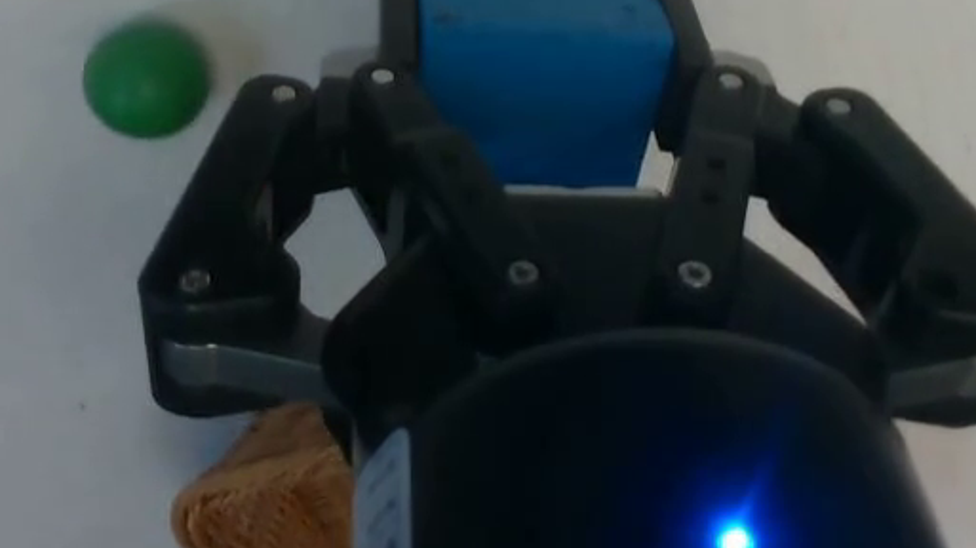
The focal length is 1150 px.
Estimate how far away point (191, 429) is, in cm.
57.7
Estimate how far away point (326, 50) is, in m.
0.43
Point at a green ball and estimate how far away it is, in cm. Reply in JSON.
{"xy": [149, 67], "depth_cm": 40.0}
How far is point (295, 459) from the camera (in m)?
0.49
